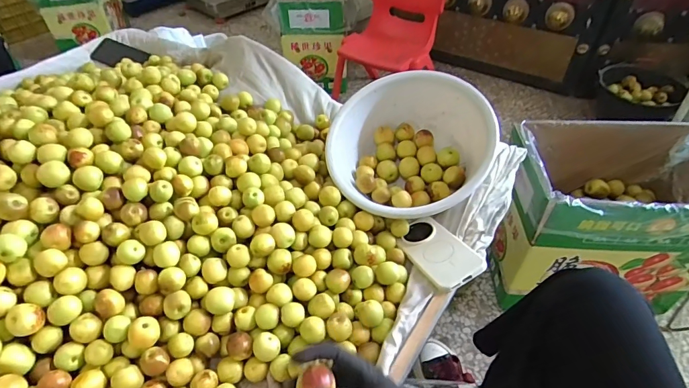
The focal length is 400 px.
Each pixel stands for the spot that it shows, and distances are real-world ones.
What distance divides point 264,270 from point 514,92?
1563mm

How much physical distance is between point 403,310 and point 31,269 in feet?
1.569

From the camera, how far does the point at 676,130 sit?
853mm

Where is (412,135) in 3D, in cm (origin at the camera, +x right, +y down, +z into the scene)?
(13.4, -11.5, 78.9)

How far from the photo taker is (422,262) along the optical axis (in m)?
0.619

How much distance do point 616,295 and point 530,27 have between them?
1.533 meters

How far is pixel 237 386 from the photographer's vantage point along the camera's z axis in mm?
525

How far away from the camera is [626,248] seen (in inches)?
32.08

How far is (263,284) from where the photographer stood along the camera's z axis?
1.860 ft

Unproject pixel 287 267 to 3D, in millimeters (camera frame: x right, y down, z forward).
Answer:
(-82, 106, 579)

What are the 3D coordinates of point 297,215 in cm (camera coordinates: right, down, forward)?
(-7.2, 3.2, 61.2)

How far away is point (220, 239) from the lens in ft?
1.888

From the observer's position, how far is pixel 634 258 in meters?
0.844

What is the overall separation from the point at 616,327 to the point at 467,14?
1.654 m

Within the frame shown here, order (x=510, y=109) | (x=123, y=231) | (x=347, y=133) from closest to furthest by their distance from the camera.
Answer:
(x=123, y=231), (x=347, y=133), (x=510, y=109)

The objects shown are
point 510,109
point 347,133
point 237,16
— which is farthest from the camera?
point 237,16

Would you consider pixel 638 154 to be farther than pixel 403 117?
Yes

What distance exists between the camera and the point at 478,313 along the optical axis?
1.012 meters

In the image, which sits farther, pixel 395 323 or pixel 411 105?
pixel 411 105

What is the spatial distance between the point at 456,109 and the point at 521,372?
0.444 m

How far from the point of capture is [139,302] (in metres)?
0.542

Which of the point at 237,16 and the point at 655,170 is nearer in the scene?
the point at 655,170

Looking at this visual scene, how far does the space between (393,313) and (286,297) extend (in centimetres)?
15.2
